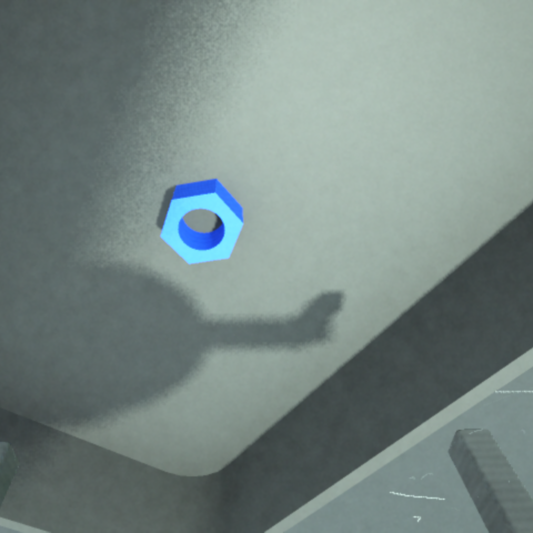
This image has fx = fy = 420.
To bring the fingertips to the nut @ (195,240), the gripper must move 0 inches left, 1 inch up and 3 inches forward.
Depth aside, aligning with the surface at (524,50) needs a move of 4 inches right and 3 inches up.
Counting only the direction the gripper points, the bin @ (255,353) is ahead of the jaw tips by 3 inches.
The fingertips would draw level with the surface at (444,47) after a forward move of 3 inches.
